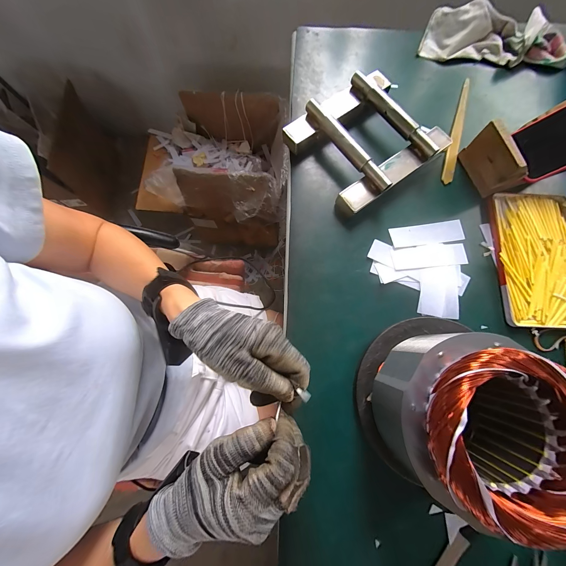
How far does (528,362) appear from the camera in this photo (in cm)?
18.6

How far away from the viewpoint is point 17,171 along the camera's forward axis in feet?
0.626

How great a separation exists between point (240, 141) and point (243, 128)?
0.055 meters

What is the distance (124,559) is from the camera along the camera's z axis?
0.663 ft

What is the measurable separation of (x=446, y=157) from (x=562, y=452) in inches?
15.24

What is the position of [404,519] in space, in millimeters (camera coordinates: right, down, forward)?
(143, 278, 285)

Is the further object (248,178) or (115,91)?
(115,91)

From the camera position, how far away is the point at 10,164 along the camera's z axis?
18.6cm

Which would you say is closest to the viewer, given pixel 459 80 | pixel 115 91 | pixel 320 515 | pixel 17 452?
pixel 17 452

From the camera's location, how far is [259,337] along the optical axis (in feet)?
0.686

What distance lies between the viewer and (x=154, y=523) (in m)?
0.198

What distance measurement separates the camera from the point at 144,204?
0.862 meters

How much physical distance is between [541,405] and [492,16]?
61.7 cm

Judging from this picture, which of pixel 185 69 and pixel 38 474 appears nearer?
pixel 38 474

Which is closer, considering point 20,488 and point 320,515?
point 20,488

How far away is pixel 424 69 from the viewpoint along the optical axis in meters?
0.451

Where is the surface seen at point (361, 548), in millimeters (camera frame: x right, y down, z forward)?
(91, 308, 280)

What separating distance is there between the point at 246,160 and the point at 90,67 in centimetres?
81.3

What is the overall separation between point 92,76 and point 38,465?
4.904ft

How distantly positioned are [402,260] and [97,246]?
0.398 m

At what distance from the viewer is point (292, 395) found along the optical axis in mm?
208

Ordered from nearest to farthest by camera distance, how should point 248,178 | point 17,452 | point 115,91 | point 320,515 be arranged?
point 17,452
point 320,515
point 248,178
point 115,91

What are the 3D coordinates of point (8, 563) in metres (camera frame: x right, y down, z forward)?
(-0.176, 0.180, 0.155)
